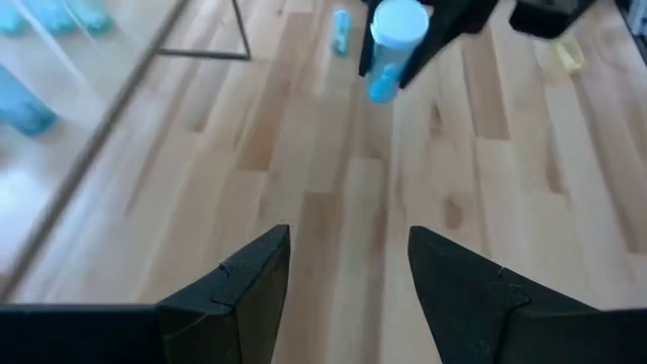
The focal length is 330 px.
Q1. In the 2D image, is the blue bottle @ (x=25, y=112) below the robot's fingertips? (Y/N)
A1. N.

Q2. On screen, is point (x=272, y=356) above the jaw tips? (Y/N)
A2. N.

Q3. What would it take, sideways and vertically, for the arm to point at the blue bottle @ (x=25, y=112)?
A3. 19.6 centimeters to the left, 2.9 centimeters up.

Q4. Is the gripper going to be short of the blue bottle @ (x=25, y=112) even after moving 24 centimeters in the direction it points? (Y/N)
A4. N.

